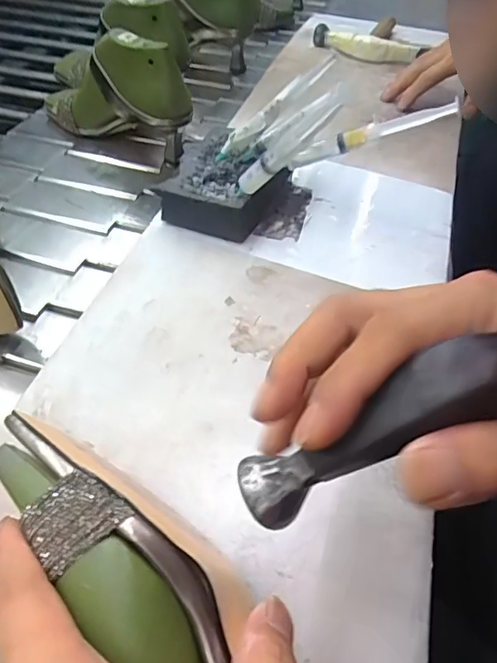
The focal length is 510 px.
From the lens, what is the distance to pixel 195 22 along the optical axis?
0.76 meters

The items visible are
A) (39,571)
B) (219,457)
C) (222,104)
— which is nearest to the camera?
(39,571)

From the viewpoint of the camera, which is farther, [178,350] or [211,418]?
[178,350]

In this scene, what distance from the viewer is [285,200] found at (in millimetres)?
460

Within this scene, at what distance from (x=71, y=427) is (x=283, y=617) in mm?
169

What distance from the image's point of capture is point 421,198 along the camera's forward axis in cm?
48.3

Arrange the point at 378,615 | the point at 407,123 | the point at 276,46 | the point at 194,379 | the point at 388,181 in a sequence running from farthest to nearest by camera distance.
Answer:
the point at 276,46, the point at 388,181, the point at 407,123, the point at 194,379, the point at 378,615

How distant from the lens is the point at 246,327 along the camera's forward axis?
36.2 cm

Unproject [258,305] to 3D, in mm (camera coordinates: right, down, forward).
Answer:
(7, -19, 374)

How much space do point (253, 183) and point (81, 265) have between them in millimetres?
192

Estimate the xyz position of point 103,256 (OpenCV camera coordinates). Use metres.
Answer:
(-0.139, -0.072, 0.490)

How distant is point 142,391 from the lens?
0.32 m

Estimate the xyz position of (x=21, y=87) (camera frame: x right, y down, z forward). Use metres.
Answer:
(-0.336, -0.362, 0.761)

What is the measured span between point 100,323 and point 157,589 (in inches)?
8.31

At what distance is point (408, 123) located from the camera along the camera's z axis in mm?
385

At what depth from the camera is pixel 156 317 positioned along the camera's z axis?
1.190 feet

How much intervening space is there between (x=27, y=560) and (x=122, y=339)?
181 mm

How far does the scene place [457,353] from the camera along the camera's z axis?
0.16m

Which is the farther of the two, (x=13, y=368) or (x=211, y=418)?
(x=13, y=368)

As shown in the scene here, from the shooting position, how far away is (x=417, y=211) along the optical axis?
1.521 ft

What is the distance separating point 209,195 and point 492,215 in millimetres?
347

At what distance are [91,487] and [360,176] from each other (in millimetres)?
408

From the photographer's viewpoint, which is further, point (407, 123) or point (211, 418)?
point (407, 123)
